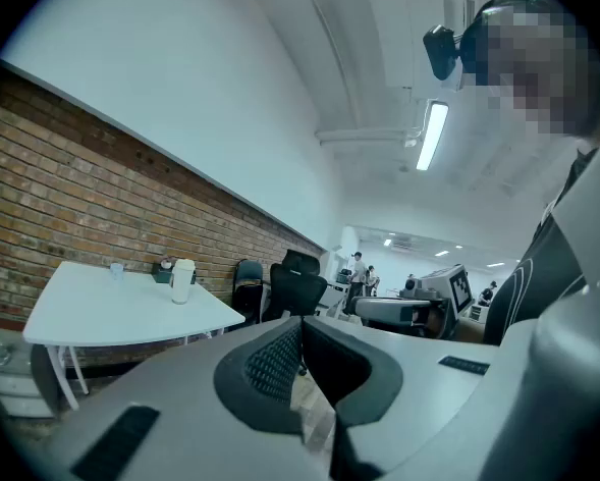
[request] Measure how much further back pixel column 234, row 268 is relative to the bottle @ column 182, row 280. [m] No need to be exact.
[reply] Approximately 0.7 metres
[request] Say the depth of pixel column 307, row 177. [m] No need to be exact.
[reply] Approximately 1.9 metres
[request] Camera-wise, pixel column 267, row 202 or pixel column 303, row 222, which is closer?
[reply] Pixel column 267, row 202
